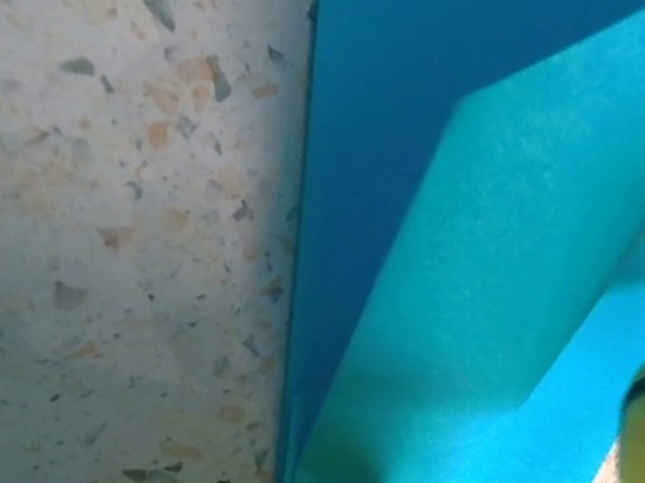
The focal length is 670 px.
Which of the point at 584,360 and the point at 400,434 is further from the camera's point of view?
the point at 584,360

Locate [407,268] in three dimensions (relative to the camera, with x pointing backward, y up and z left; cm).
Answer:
(-7.9, -0.3, -1.0)

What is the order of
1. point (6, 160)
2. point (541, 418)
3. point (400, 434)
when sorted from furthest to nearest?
point (541, 418) > point (400, 434) > point (6, 160)

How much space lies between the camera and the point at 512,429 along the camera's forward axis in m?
0.102

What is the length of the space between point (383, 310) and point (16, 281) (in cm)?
3.9

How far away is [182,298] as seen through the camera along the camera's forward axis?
0.074 metres

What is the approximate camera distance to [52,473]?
67 millimetres

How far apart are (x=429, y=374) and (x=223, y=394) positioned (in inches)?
1.03

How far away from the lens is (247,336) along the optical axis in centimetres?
7.9

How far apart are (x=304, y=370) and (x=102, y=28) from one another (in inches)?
1.70

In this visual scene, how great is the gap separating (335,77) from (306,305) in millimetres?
27

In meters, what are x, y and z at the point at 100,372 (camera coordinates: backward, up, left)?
(-0.069, -0.013, 0.023)

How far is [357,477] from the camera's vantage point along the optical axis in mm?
86

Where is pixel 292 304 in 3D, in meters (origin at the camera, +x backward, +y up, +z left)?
(-0.082, -0.008, 0.004)

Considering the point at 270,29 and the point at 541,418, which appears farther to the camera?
the point at 541,418

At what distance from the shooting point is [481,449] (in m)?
0.095

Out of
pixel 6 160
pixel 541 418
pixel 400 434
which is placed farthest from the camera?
pixel 541 418

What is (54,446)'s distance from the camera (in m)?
0.067

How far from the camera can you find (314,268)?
80mm

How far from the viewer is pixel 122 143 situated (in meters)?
0.068
